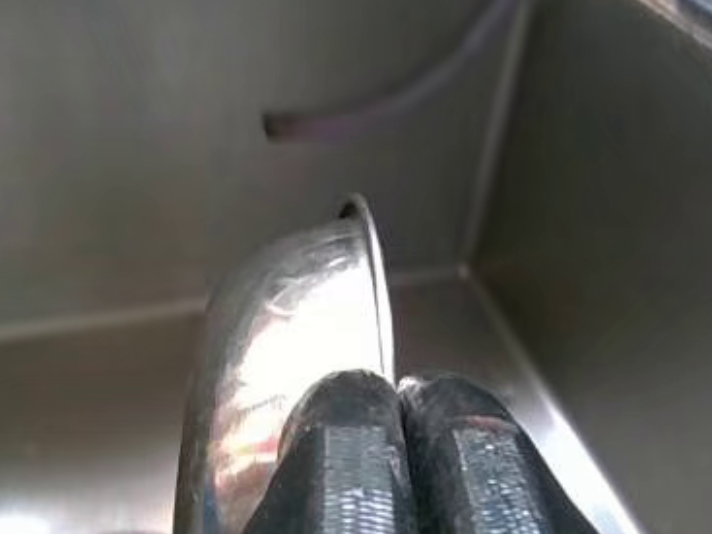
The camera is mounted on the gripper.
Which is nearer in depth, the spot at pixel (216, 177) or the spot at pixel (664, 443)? The spot at pixel (664, 443).
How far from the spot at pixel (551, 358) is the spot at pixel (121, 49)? 28.6 cm.
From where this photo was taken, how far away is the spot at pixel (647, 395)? 37.2 cm.
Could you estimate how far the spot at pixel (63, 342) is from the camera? 46.4 cm.
